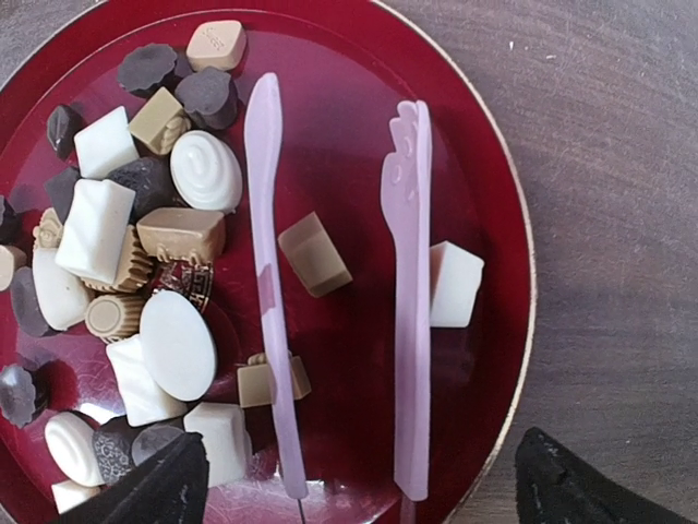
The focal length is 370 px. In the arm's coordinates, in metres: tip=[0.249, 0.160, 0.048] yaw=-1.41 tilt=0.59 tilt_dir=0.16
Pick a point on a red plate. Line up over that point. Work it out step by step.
Red plate: pixel (347, 59)
Going straight down, the gripper lands at: (360, 422)
Offset right in the picture ≈ -0.003 m
Offset up in the picture ≈ 0.154 m
Picture right, in the arm's axes = (cos(yaw), sin(yaw)) = (cos(-1.41), sin(-1.41)) = (0.160, -0.987)
Picture up, in the arm's axes = (-sin(yaw), cos(yaw)) = (0.987, 0.160)
Move = offset right × picture right + offset up × picture up = -0.003 × (0.160, -0.987) + 0.154 × (0.987, 0.160) = (0.152, 0.028) m
New position = tip + move = (0.249, 0.160) + (0.152, 0.028) = (0.401, 0.188) m
Distance to move = √(0.152² + 0.028²) = 0.155 m
Already lined up (within 0.02 m)? 0.155 ≥ 0.02, so no
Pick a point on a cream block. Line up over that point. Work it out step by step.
Cream block: pixel (95, 224)
Going straight down, the gripper lands at: (360, 422)
Offset right in the picture ≈ -0.090 m
Offset up in the picture ≈ 0.069 m
Picture right, in the arm's axes = (cos(yaw), sin(yaw)) = (cos(-1.41), sin(-1.41)) = (0.160, -0.987)
Picture up, in the arm's axes = (-sin(yaw), cos(yaw)) = (0.987, 0.160)
Move = offset right × picture right + offset up × picture up = -0.090 × (0.160, -0.987) + 0.069 × (0.987, 0.160) = (0.054, 0.100) m
New position = tip + move = (0.249, 0.160) + (0.054, 0.100) = (0.303, 0.260) m
Distance to move = √(0.054² + 0.100²) = 0.114 m
Already lined up (within 0.02 m)? 0.114 ≥ 0.02, so no
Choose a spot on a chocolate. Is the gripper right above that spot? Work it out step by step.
Chocolate: pixel (63, 122)
Going straight down, the gripper lands at: (360, 422)
Offset right in the picture ≈ -0.145 m
Offset up in the picture ≈ 0.130 m
Picture right, in the arm's axes = (cos(yaw), sin(yaw)) = (cos(-1.41), sin(-1.41)) = (0.160, -0.987)
Picture up, in the arm's axes = (-sin(yaw), cos(yaw)) = (0.987, 0.160)
Move = offset right × picture right + offset up × picture up = -0.145 × (0.160, -0.987) + 0.130 × (0.987, 0.160) = (0.105, 0.164) m
New position = tip + move = (0.249, 0.160) + (0.105, 0.164) = (0.354, 0.324) m
Distance to move = √(0.105² + 0.164²) = 0.195 m
Lined up (within 0.02 m)? 0.195 ≥ 0.02, so no
